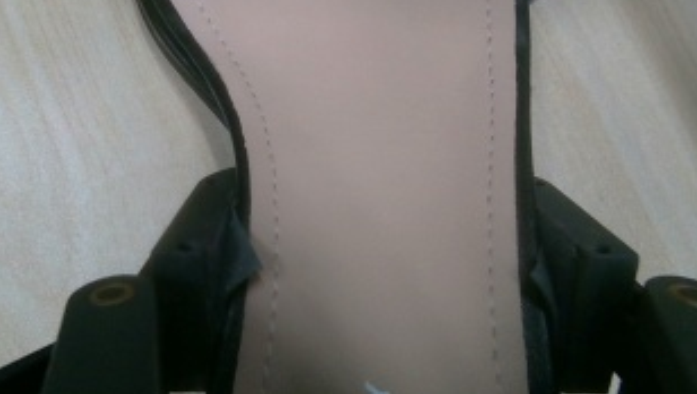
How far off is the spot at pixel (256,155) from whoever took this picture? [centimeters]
8.1 centimeters from the camera.
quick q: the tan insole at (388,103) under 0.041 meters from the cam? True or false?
False.
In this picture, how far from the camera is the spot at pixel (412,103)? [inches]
Maybe 3.3 inches.
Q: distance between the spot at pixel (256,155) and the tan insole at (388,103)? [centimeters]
Close to 2.4 centimeters.
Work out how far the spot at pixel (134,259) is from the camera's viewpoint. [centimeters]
The camera is 11.0 centimeters from the spot at pixel (134,259).
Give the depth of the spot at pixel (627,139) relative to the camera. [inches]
That's 4.6 inches.
